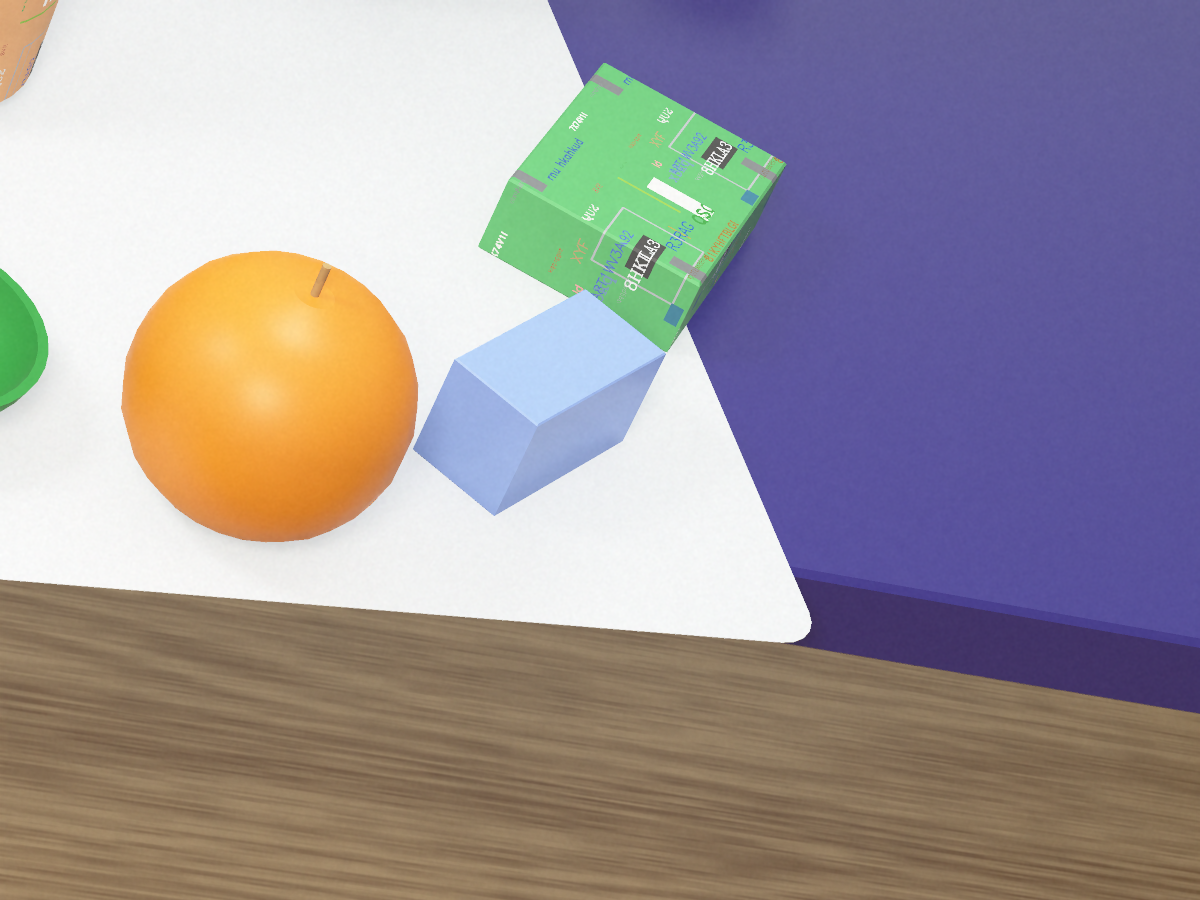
1. Looking at the picture, what's the actual width of the box at [632, 204]?
0.07 meters.
2. How far does the box at [632, 204] sit from the block at [538, 401]?
0.13 meters.
3. I need the length of the block at [538, 401].
0.08 meters.
4. Depth to the box at [632, 204], please.
1.43 meters.
5. What's the range from the camera to the block at [538, 401]?
1.33 meters.
